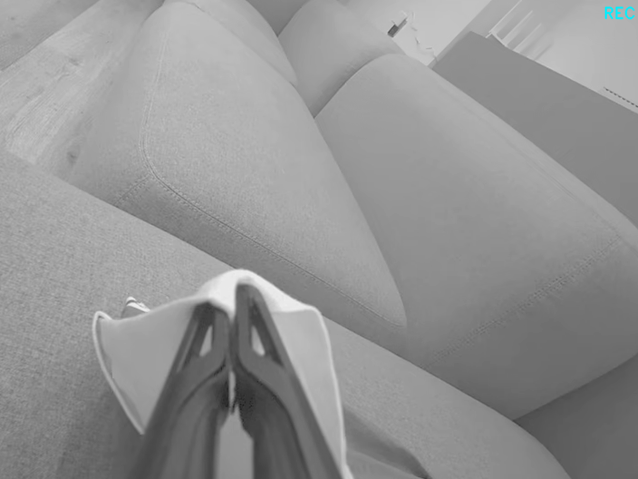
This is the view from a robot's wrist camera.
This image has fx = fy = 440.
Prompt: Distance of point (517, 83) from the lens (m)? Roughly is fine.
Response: around 1.5 m

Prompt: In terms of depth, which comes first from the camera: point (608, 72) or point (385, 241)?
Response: point (385, 241)

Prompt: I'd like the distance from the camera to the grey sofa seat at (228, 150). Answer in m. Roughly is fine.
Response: around 0.7 m

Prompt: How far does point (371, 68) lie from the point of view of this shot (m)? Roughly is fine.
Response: around 1.6 m

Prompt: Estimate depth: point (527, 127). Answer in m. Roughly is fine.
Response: around 1.4 m

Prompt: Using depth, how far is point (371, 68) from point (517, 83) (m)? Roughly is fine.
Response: around 0.4 m

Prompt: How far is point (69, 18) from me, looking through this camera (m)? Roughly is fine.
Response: around 1.5 m

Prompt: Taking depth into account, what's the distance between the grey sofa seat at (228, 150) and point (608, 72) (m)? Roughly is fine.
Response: around 1.5 m

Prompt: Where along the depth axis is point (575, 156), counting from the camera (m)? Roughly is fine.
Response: around 1.2 m

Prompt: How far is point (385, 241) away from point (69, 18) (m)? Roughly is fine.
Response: around 1.4 m

